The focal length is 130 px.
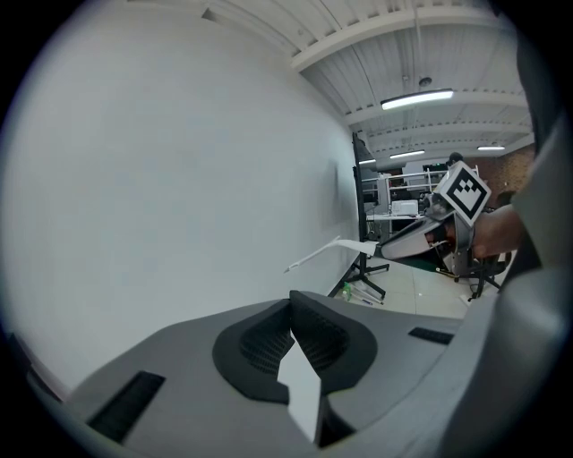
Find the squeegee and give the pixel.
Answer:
(356, 246)

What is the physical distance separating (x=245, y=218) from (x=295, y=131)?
2.637ft

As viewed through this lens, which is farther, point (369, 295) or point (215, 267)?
point (369, 295)

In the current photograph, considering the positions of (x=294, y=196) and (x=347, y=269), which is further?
(x=347, y=269)

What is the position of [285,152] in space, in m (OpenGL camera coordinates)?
(-0.013, 0.496, -0.820)

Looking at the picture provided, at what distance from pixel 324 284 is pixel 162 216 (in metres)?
1.185

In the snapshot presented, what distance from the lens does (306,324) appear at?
8.2 cm

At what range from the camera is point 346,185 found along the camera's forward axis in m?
1.632

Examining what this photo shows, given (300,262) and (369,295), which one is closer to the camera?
(300,262)

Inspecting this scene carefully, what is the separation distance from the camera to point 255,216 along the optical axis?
65.4 centimetres

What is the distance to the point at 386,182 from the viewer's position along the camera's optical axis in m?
2.006

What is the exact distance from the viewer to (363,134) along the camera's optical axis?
2945 millimetres

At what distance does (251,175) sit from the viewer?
635 mm

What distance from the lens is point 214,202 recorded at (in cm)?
50.8

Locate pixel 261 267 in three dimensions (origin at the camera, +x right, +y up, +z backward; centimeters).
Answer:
(-12.9, -20.6, -66.9)

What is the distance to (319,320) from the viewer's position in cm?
7.1

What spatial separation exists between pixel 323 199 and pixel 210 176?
2.986ft

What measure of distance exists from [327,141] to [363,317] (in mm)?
1644
